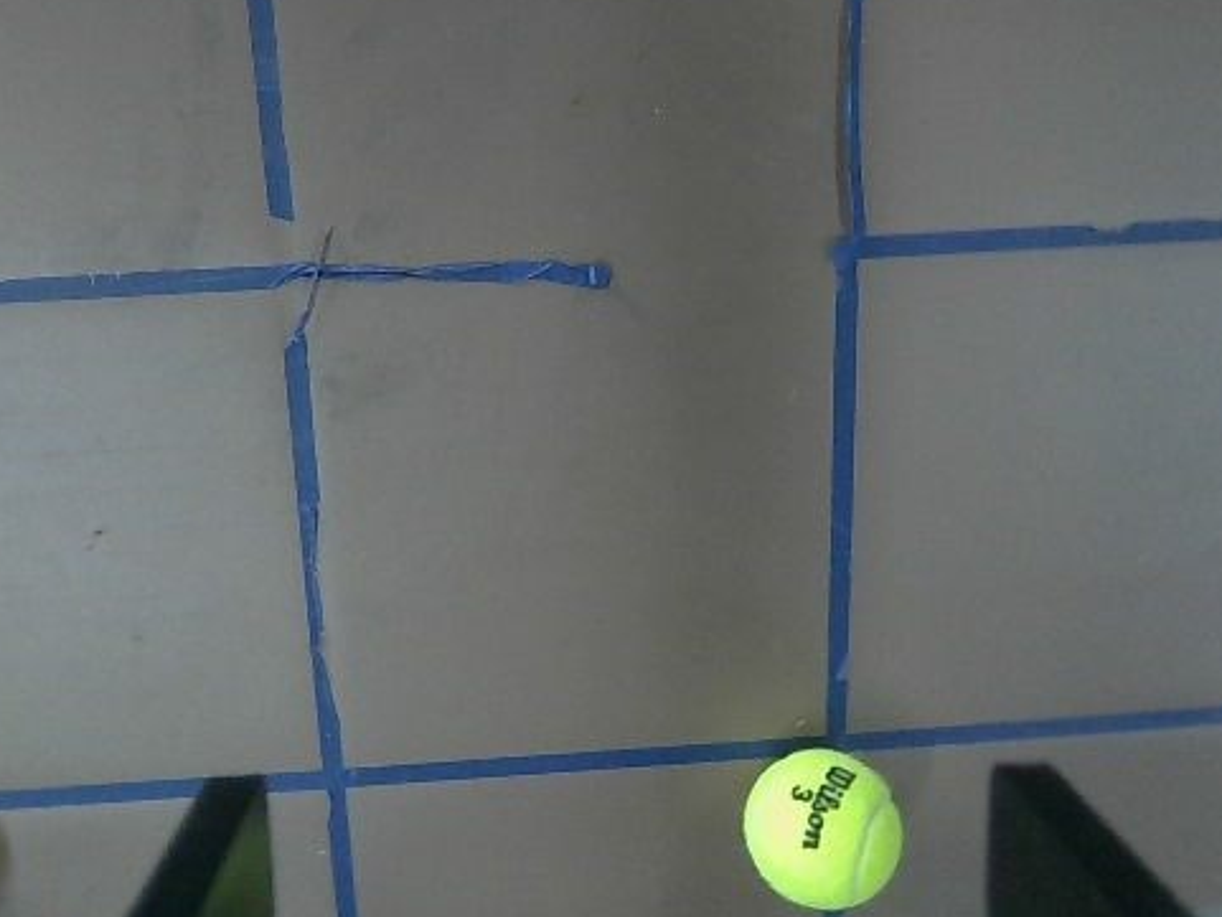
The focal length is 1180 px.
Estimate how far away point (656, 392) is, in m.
0.516
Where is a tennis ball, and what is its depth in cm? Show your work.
Pixel: (826, 826)
Edges: (753, 865), (892, 796)
Apparent size = √((892 - 753)² + (865 - 796)²) = 155 px
Physical size ≈ 6.9 cm
Distance = focal length · physical size / apparent size = 1180 · 6.9 / 155 = 52.5 cm
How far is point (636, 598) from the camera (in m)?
0.539
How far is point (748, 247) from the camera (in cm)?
50.3
